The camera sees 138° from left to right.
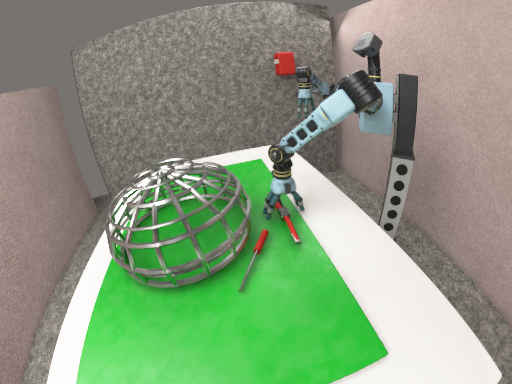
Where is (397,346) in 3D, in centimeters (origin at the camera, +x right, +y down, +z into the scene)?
(30.0, 32.7, 29.3)

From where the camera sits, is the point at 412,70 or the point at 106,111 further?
the point at 106,111

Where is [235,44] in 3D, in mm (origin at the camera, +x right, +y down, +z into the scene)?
(-212, -1523, 1820)

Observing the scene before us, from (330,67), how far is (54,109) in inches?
135.86

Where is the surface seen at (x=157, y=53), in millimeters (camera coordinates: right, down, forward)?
(-1008, -1418, 1688)

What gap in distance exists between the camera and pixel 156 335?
383mm

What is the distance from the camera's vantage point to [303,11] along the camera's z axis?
5.681ft

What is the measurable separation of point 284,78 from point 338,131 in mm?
1099

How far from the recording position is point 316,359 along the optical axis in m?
0.31

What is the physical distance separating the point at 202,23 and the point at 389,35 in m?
1.81

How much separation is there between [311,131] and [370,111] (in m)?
0.31

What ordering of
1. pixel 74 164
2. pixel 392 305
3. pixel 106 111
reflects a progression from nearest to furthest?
pixel 392 305 < pixel 106 111 < pixel 74 164

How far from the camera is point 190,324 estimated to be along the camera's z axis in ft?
1.36

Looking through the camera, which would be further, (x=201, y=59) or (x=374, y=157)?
(x=374, y=157)

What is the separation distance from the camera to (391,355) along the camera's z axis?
0.921 ft

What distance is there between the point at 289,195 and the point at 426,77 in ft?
4.93

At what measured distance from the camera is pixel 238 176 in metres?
1.09

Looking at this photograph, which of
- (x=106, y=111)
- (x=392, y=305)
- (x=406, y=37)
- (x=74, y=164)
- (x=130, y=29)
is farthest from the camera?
(x=74, y=164)

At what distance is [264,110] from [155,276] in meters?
2.10

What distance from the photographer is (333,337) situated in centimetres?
34.9

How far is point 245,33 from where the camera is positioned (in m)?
1.78

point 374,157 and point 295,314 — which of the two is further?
point 374,157

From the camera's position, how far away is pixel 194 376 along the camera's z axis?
30.0cm
